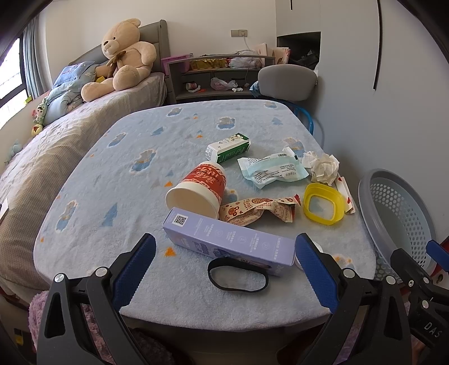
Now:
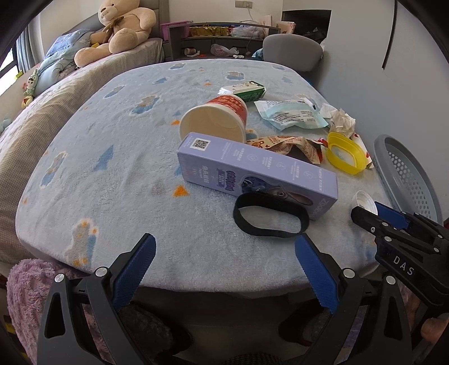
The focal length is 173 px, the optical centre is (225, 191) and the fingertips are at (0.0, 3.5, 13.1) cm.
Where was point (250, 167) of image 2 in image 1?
[216, 242]
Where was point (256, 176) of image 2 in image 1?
[221, 249]
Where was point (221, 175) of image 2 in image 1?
[197, 245]
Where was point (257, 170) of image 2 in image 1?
[221, 244]
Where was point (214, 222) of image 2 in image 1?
[194, 278]
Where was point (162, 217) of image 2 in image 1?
[156, 272]
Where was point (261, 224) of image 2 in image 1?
[230, 281]
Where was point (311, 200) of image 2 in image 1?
[269, 265]
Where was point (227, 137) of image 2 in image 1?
[201, 212]
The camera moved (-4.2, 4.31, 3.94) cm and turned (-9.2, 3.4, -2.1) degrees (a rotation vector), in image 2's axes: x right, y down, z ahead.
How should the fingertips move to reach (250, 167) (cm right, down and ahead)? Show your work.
Same point in image 1: (216, 242)
Lens distortion: small
With the camera's turn undone = (216, 242) rotated by (9.2, -3.4, 2.1) degrees = (205, 213)
Disparity in y = 213 - 167 = 46 px
Pixels from centre = 213 - 191 = 22 px
Depth = (focal length * move down - pixels from centre * move ahead) / disparity = (173 * 4.31 - 22 * 3.94) / 46 = (745.63 - 86.68) / 46 = 658.95 / 46 = 14.3 cm
Right of the camera = (x - centre x) * depth / focal length = (250 - 225) * 14.3 / 173 = 2.1 cm
Down from the camera = (y - centre y) * depth / focal length = (167 - 191) * 14.3 / 173 = -2.0 cm
Offset = (right, down, depth) - fingertips = (2.1, -2.0, 14.3) - (0.0, 3.5, 13.1) = (2.1, -5.5, 1.2) cm
Is that point where the fingertips would close? no
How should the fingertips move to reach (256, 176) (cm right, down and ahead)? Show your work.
Same point in image 1: (221, 249)
Lens distortion: small
With the camera's turn undone = (221, 249) rotated by (9.2, -3.4, 2.1) degrees = (209, 219)
Disparity in x = 209 - 256 = -47 px
Pixels from centre = 209 - 225 = -16 px
Depth = (focal length * move right - pixels from centre * move ahead) / disparity = (173 * (-4.2) - (-16) * 3.94) / (-47) = (-726.6 - (-63.04)) / (-47) = -663.56 / (-47) = 14.1 cm
Right of the camera = (x - centre x) * depth / focal length = (256 - 225) * 14.1 / 173 = 2.5 cm
Down from the camera = (y - centre y) * depth / focal length = (176 - 191) * 14.1 / 173 = -1.2 cm
Offset = (right, down, depth) - fingertips = (2.5, -1.2, 14.1) - (0.0, 3.5, 13.1) = (2.5, -4.7, 1.0) cm
Is that point where the fingertips would close? no
